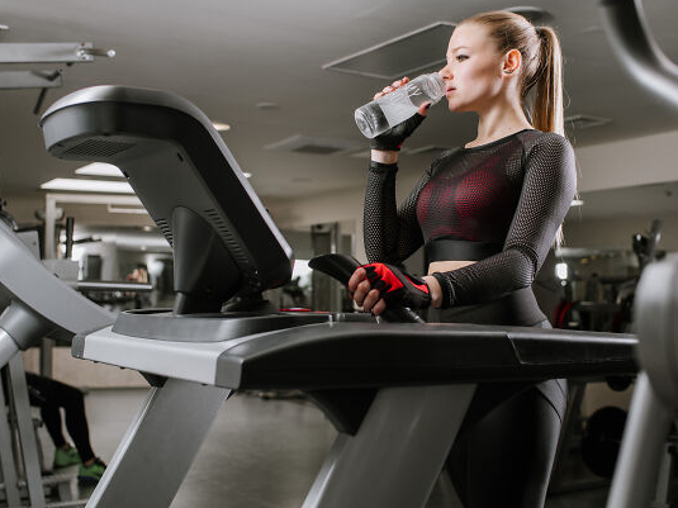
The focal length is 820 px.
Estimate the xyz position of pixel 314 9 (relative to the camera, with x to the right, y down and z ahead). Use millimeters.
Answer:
(-121, -1234, 4142)

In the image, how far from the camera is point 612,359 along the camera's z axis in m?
0.89

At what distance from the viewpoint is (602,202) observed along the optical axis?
8.62m

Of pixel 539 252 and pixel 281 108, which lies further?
pixel 281 108

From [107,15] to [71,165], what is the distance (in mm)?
4481

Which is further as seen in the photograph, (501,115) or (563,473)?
(563,473)

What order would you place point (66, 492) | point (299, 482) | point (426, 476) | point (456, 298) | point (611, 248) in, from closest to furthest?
point (426, 476) → point (456, 298) → point (66, 492) → point (299, 482) → point (611, 248)

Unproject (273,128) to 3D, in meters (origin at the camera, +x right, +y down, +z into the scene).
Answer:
(-0.56, -1.07, 7.00)

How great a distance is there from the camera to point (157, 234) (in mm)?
11594

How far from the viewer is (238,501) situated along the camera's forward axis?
3913 mm

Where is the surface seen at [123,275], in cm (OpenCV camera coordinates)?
(-292, 29, 1125)

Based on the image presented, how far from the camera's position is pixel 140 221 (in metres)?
12.7

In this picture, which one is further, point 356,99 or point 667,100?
point 356,99

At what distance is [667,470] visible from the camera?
3.72m

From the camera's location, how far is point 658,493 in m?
3.75

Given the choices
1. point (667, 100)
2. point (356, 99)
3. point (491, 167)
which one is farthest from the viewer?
point (356, 99)

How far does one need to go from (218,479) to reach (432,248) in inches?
132

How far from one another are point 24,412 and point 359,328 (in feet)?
8.30

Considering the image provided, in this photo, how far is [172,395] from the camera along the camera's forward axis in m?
1.17

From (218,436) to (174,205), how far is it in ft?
16.2

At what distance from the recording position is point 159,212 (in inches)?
44.1

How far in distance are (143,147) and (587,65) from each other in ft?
14.8

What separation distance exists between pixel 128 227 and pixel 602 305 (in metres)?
7.65
